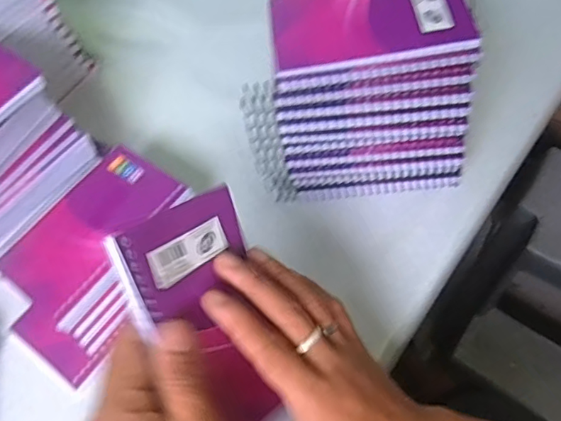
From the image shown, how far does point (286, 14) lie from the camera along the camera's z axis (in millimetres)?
365

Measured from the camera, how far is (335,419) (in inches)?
10.82

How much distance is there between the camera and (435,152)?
380 mm

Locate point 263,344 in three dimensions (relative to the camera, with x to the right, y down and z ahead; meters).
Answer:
(-0.008, 0.067, 0.271)

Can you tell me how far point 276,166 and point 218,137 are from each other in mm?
100

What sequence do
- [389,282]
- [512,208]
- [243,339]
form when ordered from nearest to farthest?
1. [243,339]
2. [389,282]
3. [512,208]

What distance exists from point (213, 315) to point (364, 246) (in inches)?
6.66

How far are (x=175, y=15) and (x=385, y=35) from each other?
0.314m

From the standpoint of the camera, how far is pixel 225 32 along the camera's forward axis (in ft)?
1.785

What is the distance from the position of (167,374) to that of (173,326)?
2.2 cm

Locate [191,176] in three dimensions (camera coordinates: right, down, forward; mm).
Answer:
(-76, -30, 464)

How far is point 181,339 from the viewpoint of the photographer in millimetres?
256

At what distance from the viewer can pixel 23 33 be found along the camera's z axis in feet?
1.495

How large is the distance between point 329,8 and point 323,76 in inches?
2.21

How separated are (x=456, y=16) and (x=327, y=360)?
23.0 cm

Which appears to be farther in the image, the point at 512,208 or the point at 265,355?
the point at 512,208

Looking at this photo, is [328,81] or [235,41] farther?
[235,41]

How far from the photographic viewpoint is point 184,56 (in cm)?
54.2

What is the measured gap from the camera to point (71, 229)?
411 mm

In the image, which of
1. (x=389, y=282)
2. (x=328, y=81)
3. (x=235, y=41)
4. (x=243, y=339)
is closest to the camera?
(x=243, y=339)

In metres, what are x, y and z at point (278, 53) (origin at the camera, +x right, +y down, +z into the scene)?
(-0.001, -0.104, 0.353)

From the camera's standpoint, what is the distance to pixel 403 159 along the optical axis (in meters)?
0.389

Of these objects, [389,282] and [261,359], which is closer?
[261,359]
